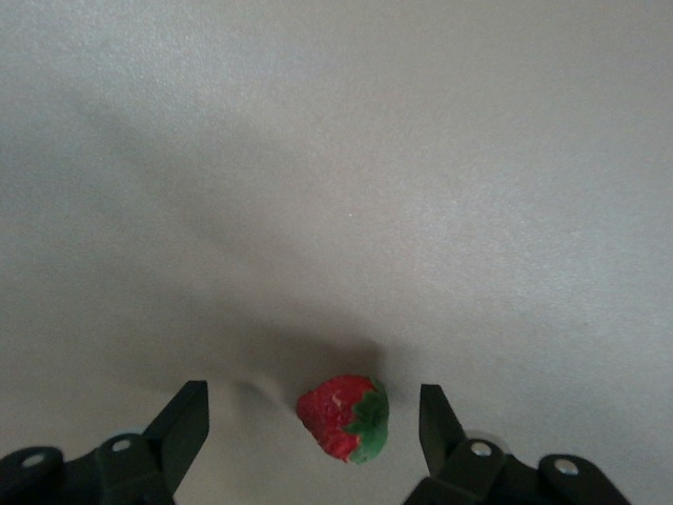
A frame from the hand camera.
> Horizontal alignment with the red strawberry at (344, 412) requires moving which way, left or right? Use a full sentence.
To center on the red strawberry at (344, 412), the arm must translate right.
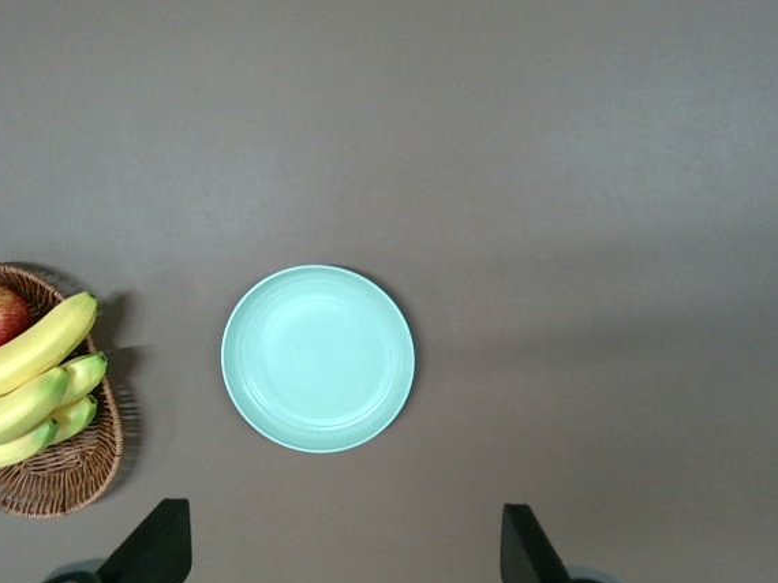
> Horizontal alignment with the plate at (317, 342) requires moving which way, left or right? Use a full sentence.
To center on the plate at (317, 342), the arm must translate left.
